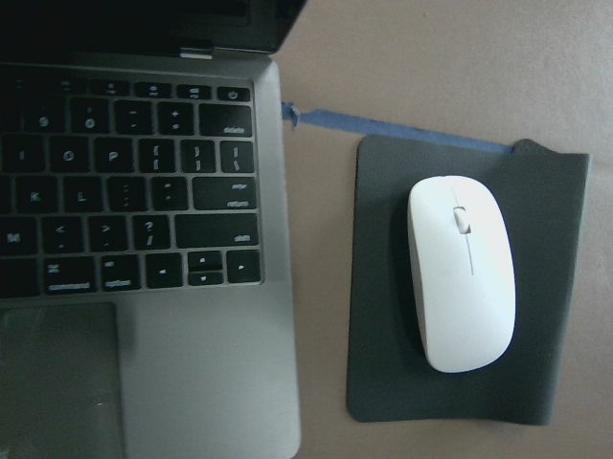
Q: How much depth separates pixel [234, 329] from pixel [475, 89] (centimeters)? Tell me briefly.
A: Relative to pixel [234, 329], pixel [475, 89] is further back by 5.4 cm.
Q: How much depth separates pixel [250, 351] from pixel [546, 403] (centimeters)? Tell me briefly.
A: Relative to pixel [250, 351], pixel [546, 403] is further back by 4.2 cm.
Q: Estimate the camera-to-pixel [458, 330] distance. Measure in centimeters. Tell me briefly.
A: Seen from the camera, pixel [458, 330] lies at a depth of 24.2 cm.
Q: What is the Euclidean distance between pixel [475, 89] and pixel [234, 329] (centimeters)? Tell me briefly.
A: Taking depth into account, pixel [475, 89] and pixel [234, 329] are 20.5 cm apart.
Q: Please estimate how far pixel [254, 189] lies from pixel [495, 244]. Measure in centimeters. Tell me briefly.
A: Measured point to point, pixel [254, 189] and pixel [495, 244] are 13.5 cm apart.
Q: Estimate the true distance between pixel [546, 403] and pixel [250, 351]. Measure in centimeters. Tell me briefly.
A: Straight-line distance, pixel [546, 403] to pixel [250, 351]: 18.3 cm.
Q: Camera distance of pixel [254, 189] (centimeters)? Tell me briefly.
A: The camera sees pixel [254, 189] at a depth of 22.8 cm.
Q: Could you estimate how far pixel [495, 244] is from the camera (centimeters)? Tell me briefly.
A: Looking through the camera, pixel [495, 244] is about 24.6 cm away.
